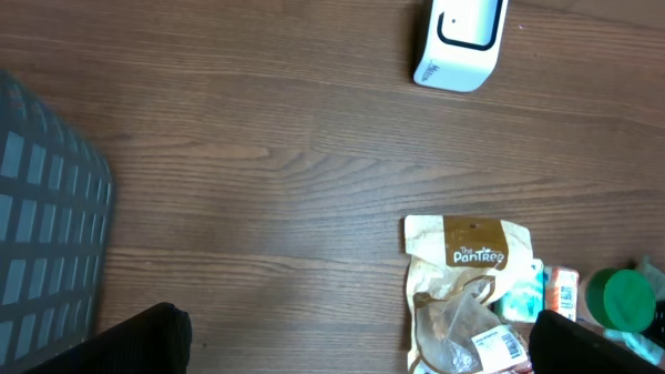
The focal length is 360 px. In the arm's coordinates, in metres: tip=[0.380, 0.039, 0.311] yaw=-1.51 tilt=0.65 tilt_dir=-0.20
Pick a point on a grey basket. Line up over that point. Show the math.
Grey basket: at (58, 187)
Where the gripper would land: (298, 275)
Error right in the image ~ -0.179 m
Error up in the image ~ 0.065 m
Image right, in the arm's axes = (cos(yaw), sin(yaw)) = (cos(-1.51), sin(-1.51)) = (0.061, -0.998)
Image up, in the arm's axes = (-sin(yaw), cos(yaw)) = (0.998, 0.061)
Move = error right * image right + error up * image up = -0.179 * (0.061, -0.998) + 0.065 * (0.998, 0.061) = (0.054, 0.183) m
Goal = tip + move = (0.380, 0.039) + (0.054, 0.183) = (0.434, 0.222) m
Distance to move = sqrt(0.054**2 + 0.183**2) = 0.191 m
Lined up before moving (within 0.02 m)? 0.191 >= 0.02, so no
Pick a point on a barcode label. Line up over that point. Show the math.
Barcode label: at (495, 342)
Where the gripper would land: (298, 275)
Error right in the image ~ 0.202 m
Error up in the image ~ -0.064 m
Image right, in the arm's axes = (cos(yaw), sin(yaw)) = (cos(-1.51), sin(-1.51)) = (0.061, -0.998)
Image up, in the arm's axes = (-sin(yaw), cos(yaw)) = (0.998, 0.061)
Move = error right * image right + error up * image up = 0.202 * (0.061, -0.998) + (-0.064) * (0.998, 0.061) = (-0.052, -0.206) m
Goal = tip + move = (0.380, 0.039) + (-0.052, -0.206) = (0.328, -0.167) m
Distance to move = sqrt((-0.052)**2 + (-0.206)**2) = 0.212 m
Lined up before moving (within 0.02 m)? 0.212 >= 0.02, so no
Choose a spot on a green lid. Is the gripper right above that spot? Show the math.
Green lid: at (619, 291)
Where the gripper would land: (298, 275)
Error right in the image ~ 0.333 m
Error up in the image ~ -0.011 m
Image right, in the arm's axes = (cos(yaw), sin(yaw)) = (cos(-1.51), sin(-1.51)) = (0.061, -0.998)
Image up, in the arm's axes = (-sin(yaw), cos(yaw)) = (0.998, 0.061)
Move = error right * image right + error up * image up = 0.333 * (0.061, -0.998) + (-0.011) * (0.998, 0.061) = (0.009, -0.333) m
Goal = tip + move = (0.380, 0.039) + (0.009, -0.333) = (0.389, -0.294) m
Distance to move = sqrt(0.009**2 + (-0.333)**2) = 0.333 m
Lined up (within 0.02 m)? 0.333 >= 0.02, so no
